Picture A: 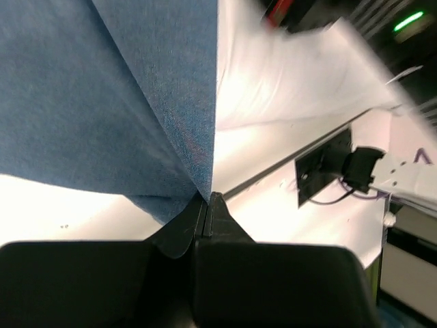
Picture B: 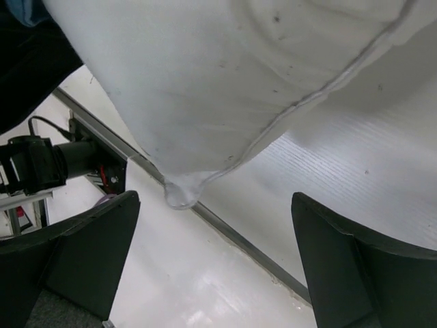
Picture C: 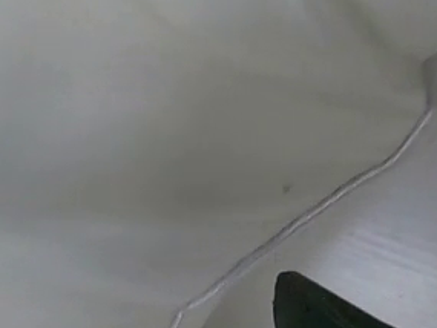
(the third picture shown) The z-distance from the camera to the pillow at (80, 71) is one hundred seventy-five millimetres.
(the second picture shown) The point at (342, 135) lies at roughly two hundred four millimetres from the camera.
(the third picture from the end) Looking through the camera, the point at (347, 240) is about eight hundred six millimetres away.
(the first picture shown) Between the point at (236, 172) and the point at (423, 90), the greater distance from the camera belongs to the point at (236, 172).
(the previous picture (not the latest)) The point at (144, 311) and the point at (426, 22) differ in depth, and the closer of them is the point at (426, 22).
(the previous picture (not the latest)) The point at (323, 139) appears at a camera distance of two hundred fourteen millimetres.
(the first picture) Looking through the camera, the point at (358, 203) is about seven hundred seventy-nine millimetres away.
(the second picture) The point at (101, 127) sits four hundred sixty-four millimetres from the camera.
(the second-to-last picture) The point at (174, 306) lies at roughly four hundred thirty-nine millimetres from the camera.
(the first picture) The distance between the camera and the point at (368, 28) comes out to one hundred thirty-eight millimetres.
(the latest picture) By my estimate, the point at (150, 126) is one hundred seventy-nine millimetres from the camera.
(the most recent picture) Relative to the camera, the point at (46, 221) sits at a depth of two hundred one millimetres.
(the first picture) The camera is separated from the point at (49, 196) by three hundred twenty-one millimetres.
